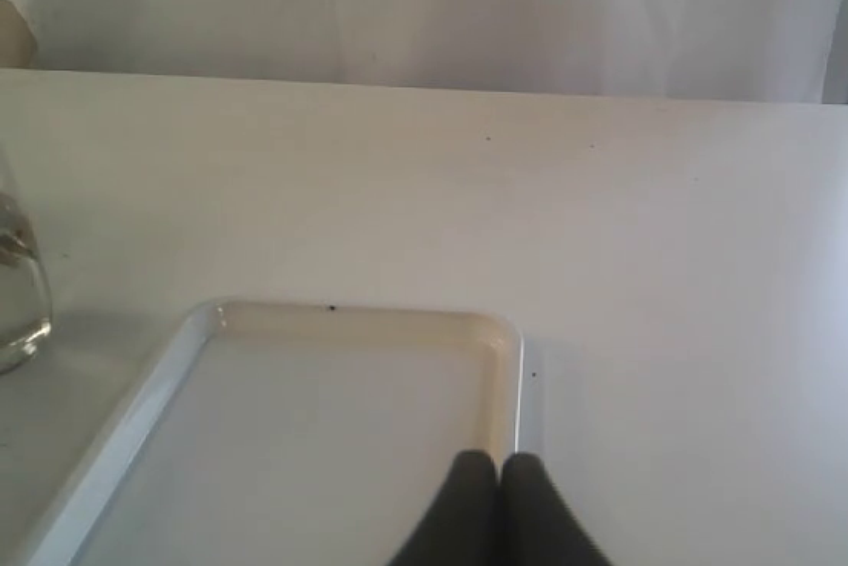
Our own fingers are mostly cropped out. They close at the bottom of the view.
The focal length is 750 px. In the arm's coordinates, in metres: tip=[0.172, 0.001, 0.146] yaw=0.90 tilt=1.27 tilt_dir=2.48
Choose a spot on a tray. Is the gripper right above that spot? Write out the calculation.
Tray: at (354, 321)
Going straight down, the gripper lands: below the image
Gap right in the image ≈ -0.074 m
Gap up in the image ≈ 0.255 m
Image right, in the arm's axes = (cos(yaw), sin(yaw)) = (cos(0.90), sin(0.90)) = (0.622, 0.783)
Image up, in the arm's axes = (-sin(yaw), cos(yaw)) = (-0.783, 0.622)
Move = gap right × image right + gap up × image up = -0.074 × (0.622, 0.783) + 0.255 × (-0.783, 0.622) = (-0.246, 0.101) m
New position = tip + move = (0.172, 0.001) + (-0.246, 0.101) = (-0.074, 0.102) m
Distance to move = √((-0.246)² + 0.101²) = 0.266 m
Lined up (within 0.02 m)? 0.266 ≥ 0.02, so no
